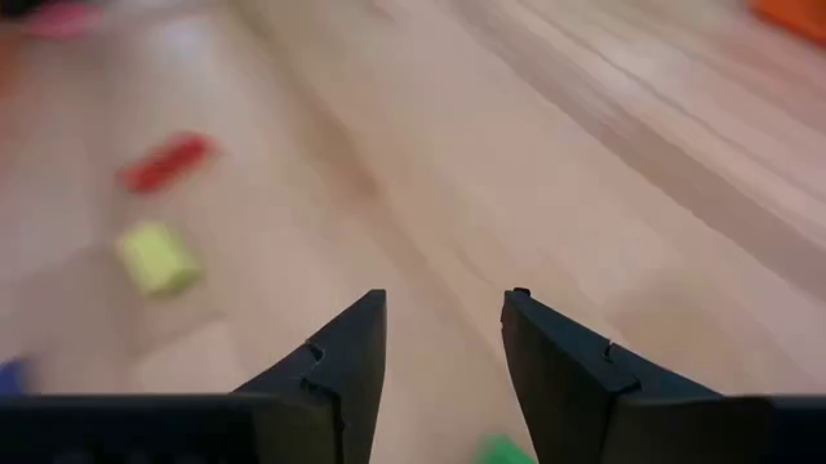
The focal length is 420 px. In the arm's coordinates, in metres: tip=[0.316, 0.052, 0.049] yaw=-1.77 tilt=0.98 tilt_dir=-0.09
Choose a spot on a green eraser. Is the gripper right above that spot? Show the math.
Green eraser: pixel (159, 262)
Spot straight below the gripper: (462, 376)
Gap right in the image ≈ -0.143 m
Gap up in the image ≈ 0.058 m
Image right, in the arm's axes = (cos(yaw), sin(yaw)) = (cos(-1.77), sin(-1.77)) = (-0.198, -0.980)
Image up, in the arm's axes = (-sin(yaw), cos(yaw)) = (0.980, -0.198)
Move = gap right × image right + gap up × image up = -0.143 × (-0.198, -0.980) + 0.058 × (0.980, -0.198) = (0.085, 0.129) m
Target = tip + move = (0.316, 0.052) + (0.085, 0.129) = (0.401, 0.181) m
Distance to move = √(0.085² + 0.129²) = 0.154 m
Lined up (within 0.02 m)? 0.154 ≥ 0.02, so no
